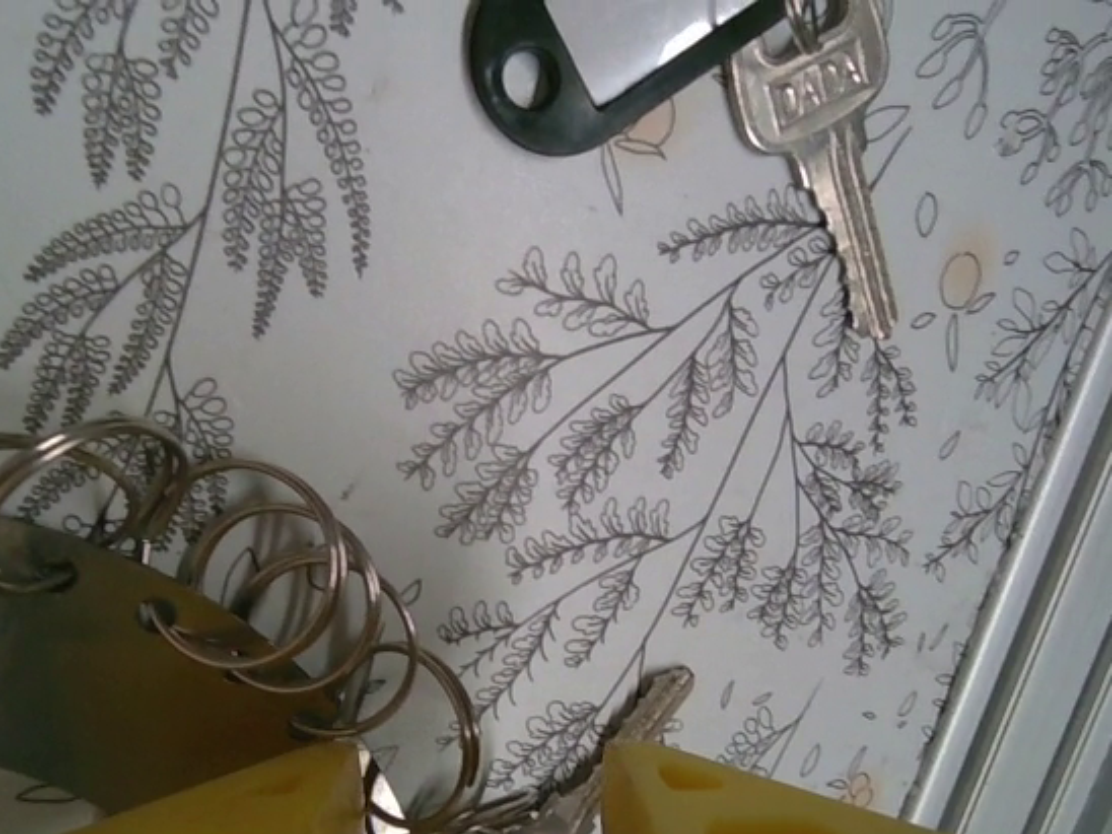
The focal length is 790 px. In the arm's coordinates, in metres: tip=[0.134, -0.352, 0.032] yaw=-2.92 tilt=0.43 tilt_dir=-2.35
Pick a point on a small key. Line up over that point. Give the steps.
Small key: at (798, 102)
Spot straight below the gripper: (437, 710)
Error right in the image ≈ 0.053 m
Error up in the image ≈ 0.081 m
Image right, in the arm's axes = (cos(yaw), sin(yaw)) = (cos(-2.92), sin(-2.92)) = (-0.976, -0.220)
Image up, in the arm's axes = (-sin(yaw), cos(yaw)) = (0.220, -0.976)
Move = error right · image right + error up · image up = 0.053 · (-0.976, -0.220) + 0.081 · (0.220, -0.976) = (-0.034, -0.091) m
Goal = tip + move = (0.134, -0.352) + (-0.034, -0.091) = (0.100, -0.443) m
Length of the move = √((-0.034)² + (-0.091)²) = 0.097 m
Lined up before moving (within 0.02 m)? 0.097 ≥ 0.02, so no
